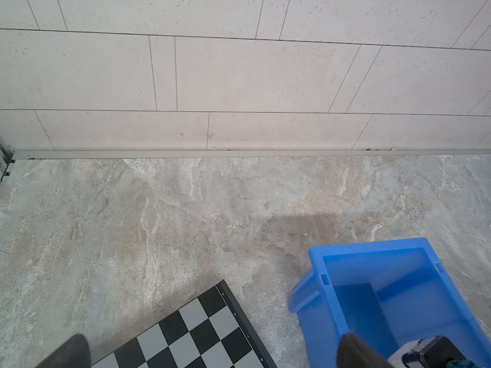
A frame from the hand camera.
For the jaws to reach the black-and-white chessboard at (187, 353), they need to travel 3 centimeters left, 19 centimeters down and 12 centimeters forward.
